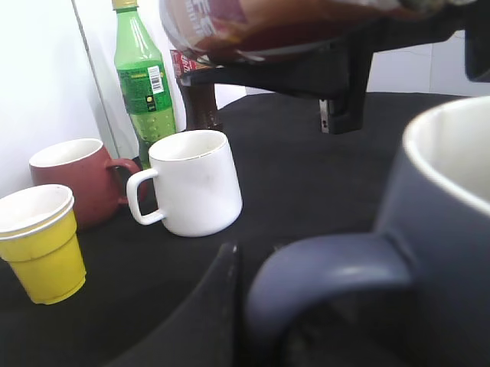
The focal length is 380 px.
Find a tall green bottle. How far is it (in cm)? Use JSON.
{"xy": [141, 80], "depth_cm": 47.8}
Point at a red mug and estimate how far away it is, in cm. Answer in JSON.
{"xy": [80, 179], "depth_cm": 40.0}
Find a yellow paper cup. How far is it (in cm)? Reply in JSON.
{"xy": [42, 245], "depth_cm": 29.5}
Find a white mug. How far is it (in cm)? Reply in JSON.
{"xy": [192, 184], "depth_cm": 36.2}
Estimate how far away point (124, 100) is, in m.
0.498
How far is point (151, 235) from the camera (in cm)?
39.3
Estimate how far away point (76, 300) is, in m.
0.318
